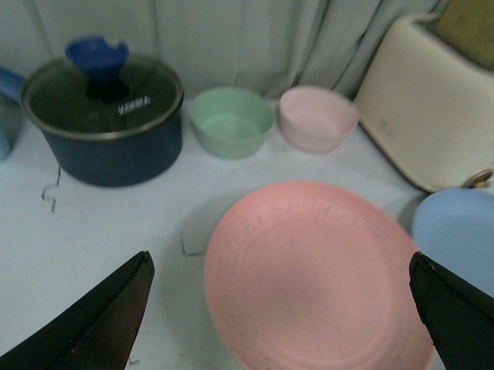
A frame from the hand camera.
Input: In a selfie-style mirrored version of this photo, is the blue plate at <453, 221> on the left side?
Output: Yes.
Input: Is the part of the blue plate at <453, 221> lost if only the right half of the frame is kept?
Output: No.
